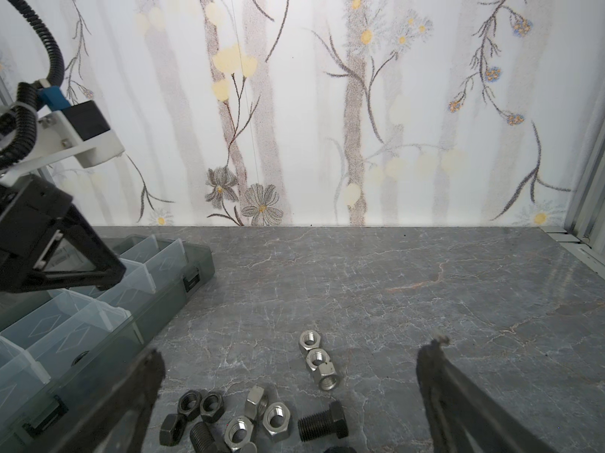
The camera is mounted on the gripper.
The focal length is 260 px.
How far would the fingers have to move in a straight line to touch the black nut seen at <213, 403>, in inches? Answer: Around 8.5 in
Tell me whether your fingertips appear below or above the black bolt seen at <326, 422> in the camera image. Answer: Above
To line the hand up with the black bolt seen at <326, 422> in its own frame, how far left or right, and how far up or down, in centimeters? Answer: Right by 3.6 cm and down by 15.4 cm
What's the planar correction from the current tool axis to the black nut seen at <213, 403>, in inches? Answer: Left by 2.9 in and down by 7.2 in
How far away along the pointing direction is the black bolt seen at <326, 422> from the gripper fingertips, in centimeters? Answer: Around 6.1 cm
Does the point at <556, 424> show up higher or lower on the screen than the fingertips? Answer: Lower
